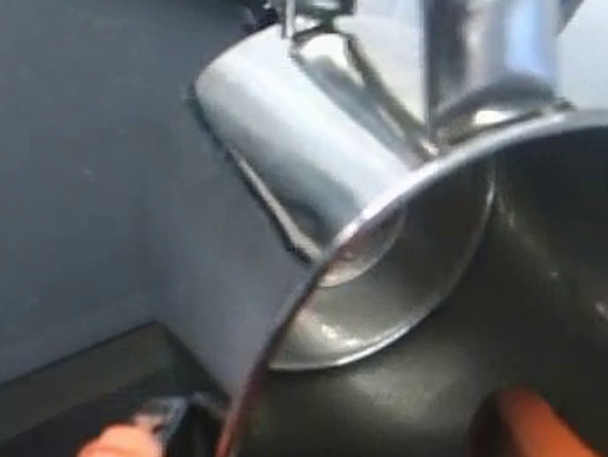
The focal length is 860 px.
Let me know the depth of the point at column 394, row 440.
=> roughly 152mm
Let me know the depth of the point at column 350, row 311.
=> roughly 156mm
Let me know the depth of the point at column 492, row 97.
=> roughly 95mm
Let me know the depth of the point at column 589, row 30.
=> roughly 626mm
